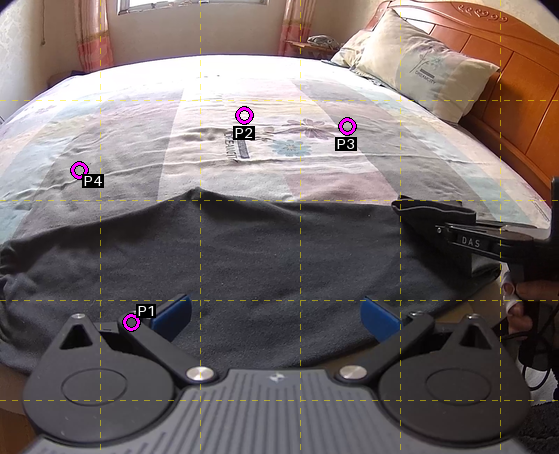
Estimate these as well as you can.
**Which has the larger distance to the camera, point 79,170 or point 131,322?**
point 79,170

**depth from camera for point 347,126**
around 0.535 m

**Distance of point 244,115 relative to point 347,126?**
around 0.229 m

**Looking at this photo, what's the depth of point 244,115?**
around 0.509 m

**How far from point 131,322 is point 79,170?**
around 0.395 m

